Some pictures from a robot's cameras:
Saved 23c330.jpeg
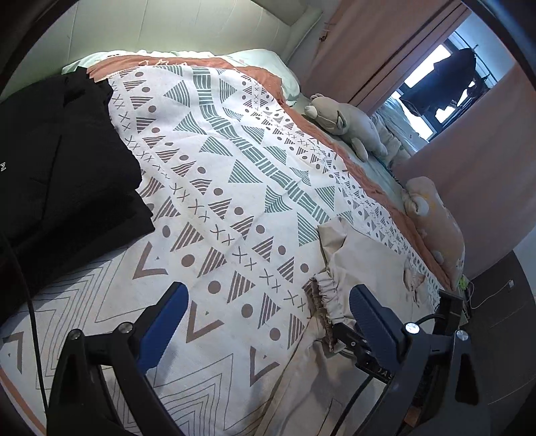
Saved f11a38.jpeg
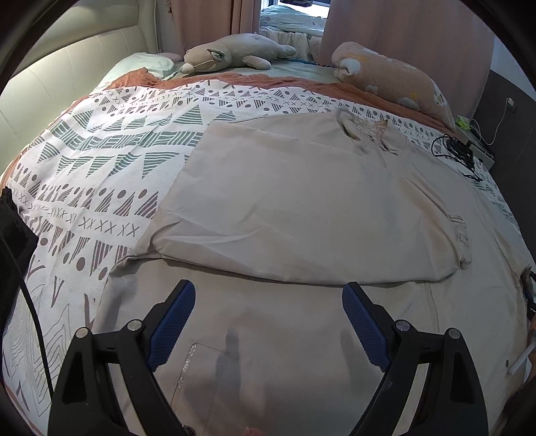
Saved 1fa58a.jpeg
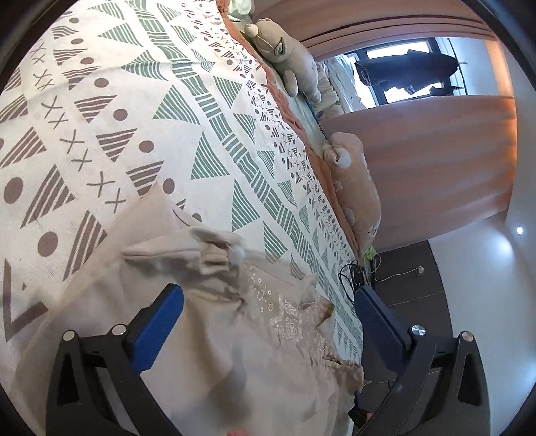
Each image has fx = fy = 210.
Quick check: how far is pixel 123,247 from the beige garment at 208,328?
9.1 cm
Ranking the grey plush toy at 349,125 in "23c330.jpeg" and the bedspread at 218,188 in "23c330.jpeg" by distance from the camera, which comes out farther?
the grey plush toy
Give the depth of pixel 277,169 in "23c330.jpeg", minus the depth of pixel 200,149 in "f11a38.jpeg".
13.9 cm
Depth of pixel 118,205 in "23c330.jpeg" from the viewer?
17.3 cm
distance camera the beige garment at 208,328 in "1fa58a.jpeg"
14.9 cm
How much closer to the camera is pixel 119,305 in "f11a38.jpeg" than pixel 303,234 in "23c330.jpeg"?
20.8 cm
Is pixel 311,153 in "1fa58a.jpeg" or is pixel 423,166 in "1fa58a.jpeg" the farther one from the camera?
pixel 423,166 in "1fa58a.jpeg"
